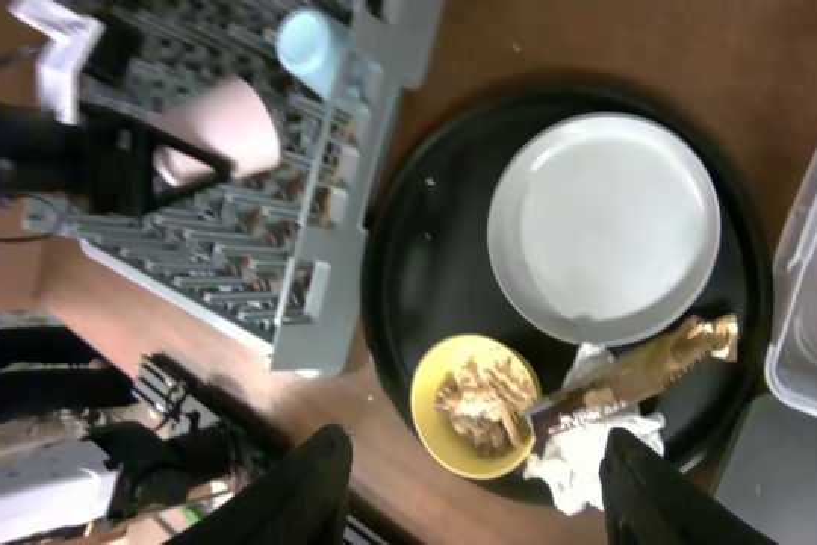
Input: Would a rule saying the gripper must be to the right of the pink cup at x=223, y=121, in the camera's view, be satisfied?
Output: yes
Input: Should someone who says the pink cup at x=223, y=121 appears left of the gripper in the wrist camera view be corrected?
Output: no
